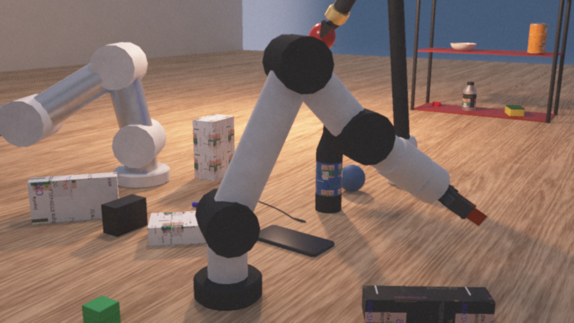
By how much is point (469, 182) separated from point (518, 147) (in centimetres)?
49.8

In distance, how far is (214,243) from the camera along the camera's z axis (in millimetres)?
837

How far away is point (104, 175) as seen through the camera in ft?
4.07

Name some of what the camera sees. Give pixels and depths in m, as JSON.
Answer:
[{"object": "ball", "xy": [353, 177], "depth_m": 1.402}, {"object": "bottle", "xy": [328, 177], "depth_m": 1.263}, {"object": "box", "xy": [124, 215], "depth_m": 1.152}]

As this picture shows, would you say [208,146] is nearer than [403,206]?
No

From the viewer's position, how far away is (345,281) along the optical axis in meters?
0.96

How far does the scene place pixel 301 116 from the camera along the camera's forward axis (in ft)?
8.03

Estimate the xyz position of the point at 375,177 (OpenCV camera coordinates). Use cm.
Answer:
(23.9, 4.3, 156.6)

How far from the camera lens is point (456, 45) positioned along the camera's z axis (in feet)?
8.19

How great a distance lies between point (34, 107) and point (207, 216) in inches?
27.86

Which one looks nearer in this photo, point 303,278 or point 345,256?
point 303,278

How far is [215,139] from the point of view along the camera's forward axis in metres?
1.50

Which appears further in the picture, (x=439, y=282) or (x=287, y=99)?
(x=439, y=282)

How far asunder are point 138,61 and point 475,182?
0.92m

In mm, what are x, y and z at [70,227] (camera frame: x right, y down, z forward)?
(-451, 136, 1197)

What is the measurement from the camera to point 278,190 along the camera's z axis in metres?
1.45

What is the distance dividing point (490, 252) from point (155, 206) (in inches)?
28.65

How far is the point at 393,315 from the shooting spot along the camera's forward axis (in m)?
0.83
